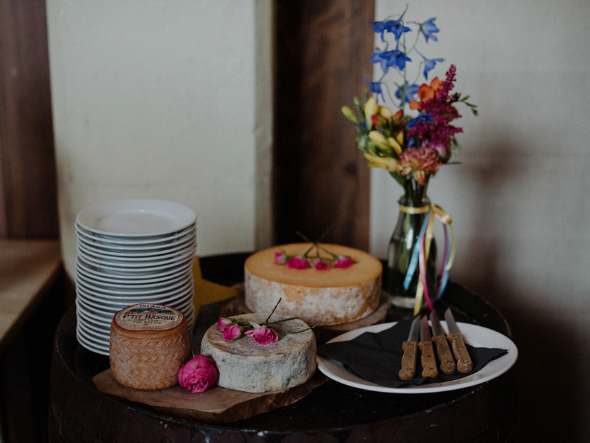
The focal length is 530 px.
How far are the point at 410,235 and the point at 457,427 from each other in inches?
20.9

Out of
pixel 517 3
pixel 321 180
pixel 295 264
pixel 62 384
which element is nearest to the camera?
pixel 62 384

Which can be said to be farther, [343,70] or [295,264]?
[343,70]

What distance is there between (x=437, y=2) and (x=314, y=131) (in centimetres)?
57

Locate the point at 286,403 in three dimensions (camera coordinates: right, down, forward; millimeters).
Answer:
(-15, 302, 882)

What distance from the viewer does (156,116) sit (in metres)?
1.62

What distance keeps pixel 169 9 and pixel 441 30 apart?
0.82m

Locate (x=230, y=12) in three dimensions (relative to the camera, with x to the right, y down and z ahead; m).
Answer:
(-0.19, -0.62, 1.58)

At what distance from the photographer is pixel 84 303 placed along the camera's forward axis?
1.03 metres

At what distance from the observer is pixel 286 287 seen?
3.66ft

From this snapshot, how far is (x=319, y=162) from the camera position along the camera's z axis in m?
1.93

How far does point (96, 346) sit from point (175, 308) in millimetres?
179

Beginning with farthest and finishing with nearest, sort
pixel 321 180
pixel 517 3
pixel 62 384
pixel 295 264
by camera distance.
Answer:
pixel 321 180
pixel 517 3
pixel 295 264
pixel 62 384

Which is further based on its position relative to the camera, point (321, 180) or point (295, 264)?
point (321, 180)

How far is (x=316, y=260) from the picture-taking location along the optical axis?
4.19 feet

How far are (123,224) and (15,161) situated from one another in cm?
97

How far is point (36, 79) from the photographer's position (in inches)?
69.0

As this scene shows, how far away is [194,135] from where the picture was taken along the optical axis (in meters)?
1.65

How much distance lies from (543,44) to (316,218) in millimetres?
918

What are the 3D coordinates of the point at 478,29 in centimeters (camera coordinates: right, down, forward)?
(55, -58, 162)

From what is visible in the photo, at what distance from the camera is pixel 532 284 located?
1.76 meters

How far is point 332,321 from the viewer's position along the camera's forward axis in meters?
1.14
